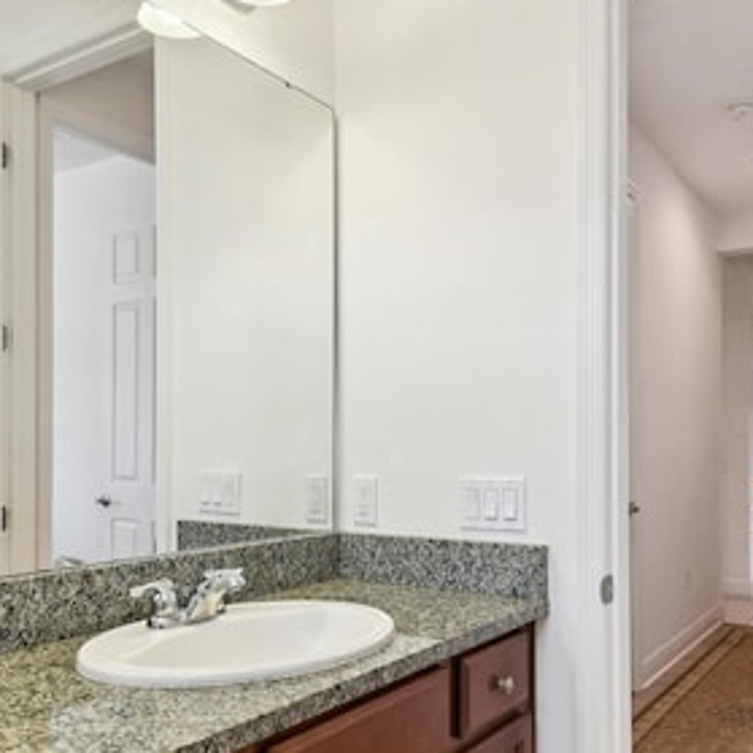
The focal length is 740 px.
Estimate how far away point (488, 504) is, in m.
1.62
